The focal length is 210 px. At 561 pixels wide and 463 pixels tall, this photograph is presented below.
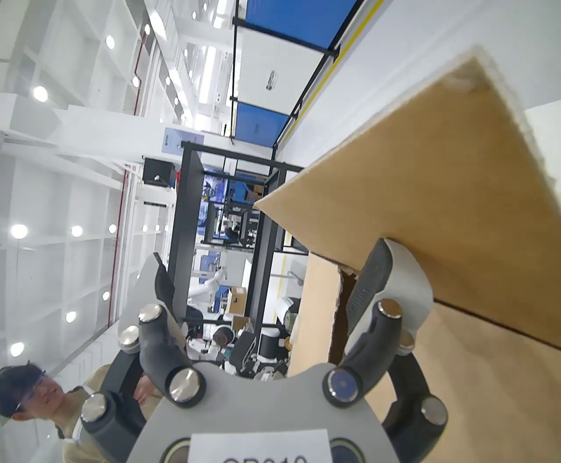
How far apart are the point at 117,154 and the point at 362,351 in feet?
13.391

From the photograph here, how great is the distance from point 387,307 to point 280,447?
0.051 m

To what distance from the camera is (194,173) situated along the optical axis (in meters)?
0.792

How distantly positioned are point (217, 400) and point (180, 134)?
146.86 inches

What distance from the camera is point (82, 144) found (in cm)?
302.9

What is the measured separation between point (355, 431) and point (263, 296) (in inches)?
28.78

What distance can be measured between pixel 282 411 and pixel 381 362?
32 mm

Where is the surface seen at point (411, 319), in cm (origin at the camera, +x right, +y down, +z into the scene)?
(5.0, 3.3, 7.6)

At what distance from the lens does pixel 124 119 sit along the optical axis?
3038 millimetres

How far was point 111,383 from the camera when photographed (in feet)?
0.223

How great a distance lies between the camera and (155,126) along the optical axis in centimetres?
311.4

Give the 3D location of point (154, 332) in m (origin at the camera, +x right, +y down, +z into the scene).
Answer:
(-0.040, 0.034, 0.071)

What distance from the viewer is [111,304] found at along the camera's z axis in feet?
15.999

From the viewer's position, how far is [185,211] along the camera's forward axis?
0.747m

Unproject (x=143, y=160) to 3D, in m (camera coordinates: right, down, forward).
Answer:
(-2.032, -1.068, 3.214)

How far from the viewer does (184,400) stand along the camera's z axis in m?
0.051

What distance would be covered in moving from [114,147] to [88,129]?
0.433m

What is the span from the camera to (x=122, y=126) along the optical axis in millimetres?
3055
